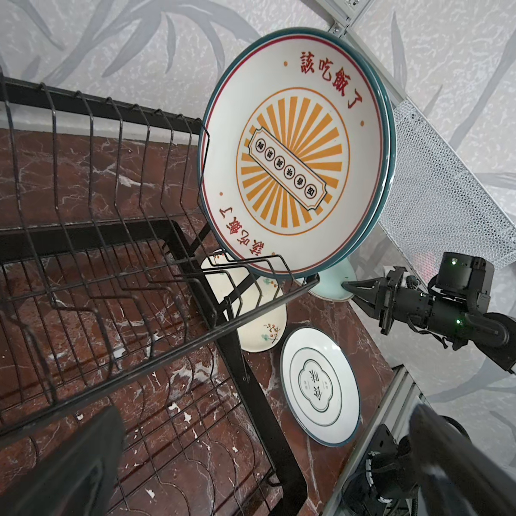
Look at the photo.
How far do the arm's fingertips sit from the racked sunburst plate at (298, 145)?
23.0 cm, roughly.

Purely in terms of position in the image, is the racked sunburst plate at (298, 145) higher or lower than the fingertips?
The racked sunburst plate at (298, 145) is higher in the image.

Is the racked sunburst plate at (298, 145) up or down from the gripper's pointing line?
The gripper should go up.

